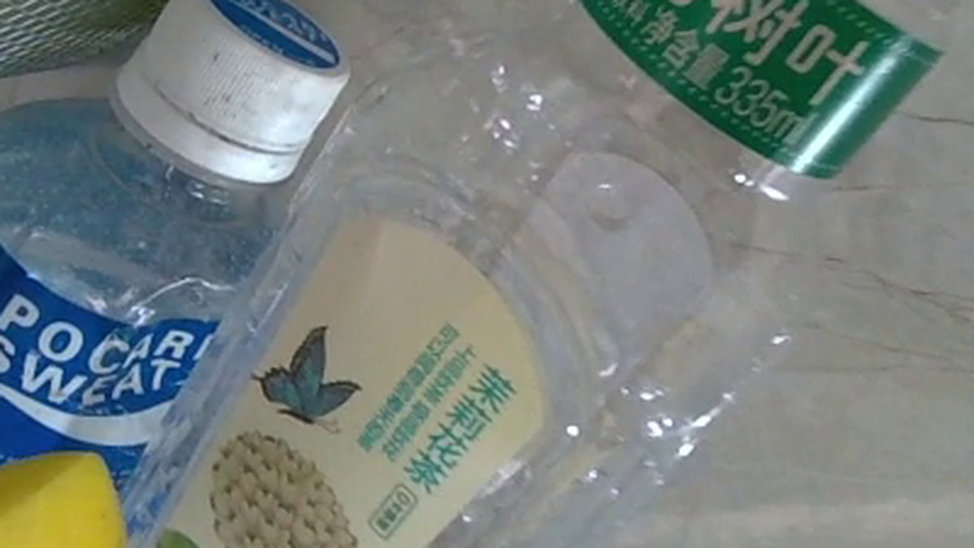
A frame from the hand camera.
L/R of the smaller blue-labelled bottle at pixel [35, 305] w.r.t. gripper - left
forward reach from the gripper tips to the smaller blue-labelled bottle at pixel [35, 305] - 4.4 cm
